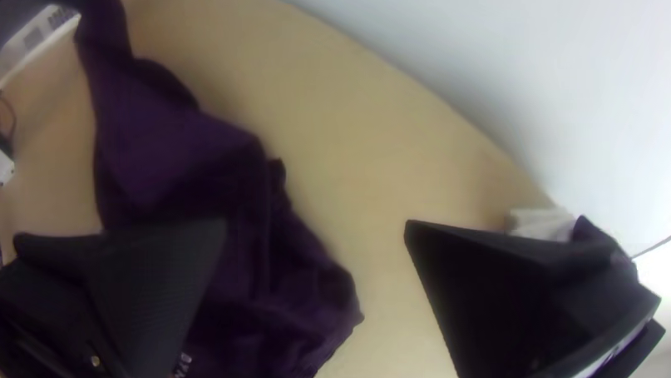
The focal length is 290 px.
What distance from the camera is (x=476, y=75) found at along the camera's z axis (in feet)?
1.63

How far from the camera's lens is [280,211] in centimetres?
30.7

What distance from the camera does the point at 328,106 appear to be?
416 millimetres

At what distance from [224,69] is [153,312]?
439 mm

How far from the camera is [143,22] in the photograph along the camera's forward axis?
0.43 metres

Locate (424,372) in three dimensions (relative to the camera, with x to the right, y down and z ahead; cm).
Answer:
(11.3, 23.3, 29.3)

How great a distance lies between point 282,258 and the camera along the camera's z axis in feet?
0.91

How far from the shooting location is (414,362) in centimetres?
29.7

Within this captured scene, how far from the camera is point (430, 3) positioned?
0.44 meters

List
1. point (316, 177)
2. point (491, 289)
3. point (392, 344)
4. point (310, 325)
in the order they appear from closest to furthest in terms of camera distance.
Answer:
point (491, 289) < point (310, 325) < point (392, 344) < point (316, 177)

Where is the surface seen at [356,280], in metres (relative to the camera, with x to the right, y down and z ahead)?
(0.025, 0.109, 0.328)

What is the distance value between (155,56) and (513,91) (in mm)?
688

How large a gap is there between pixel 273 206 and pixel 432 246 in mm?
234

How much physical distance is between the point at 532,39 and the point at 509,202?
0.29 meters

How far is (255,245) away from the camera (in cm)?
26.7

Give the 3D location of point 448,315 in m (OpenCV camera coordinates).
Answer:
(0.036, 0.041, 0.079)

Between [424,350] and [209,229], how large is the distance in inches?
12.80

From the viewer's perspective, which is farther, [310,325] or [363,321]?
[363,321]

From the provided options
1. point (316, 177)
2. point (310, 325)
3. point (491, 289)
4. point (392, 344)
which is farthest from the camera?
point (316, 177)

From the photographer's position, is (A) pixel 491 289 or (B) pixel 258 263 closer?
(A) pixel 491 289

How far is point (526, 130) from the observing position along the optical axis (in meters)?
0.50

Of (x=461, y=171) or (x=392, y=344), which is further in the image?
(x=461, y=171)

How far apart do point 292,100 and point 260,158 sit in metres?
0.13
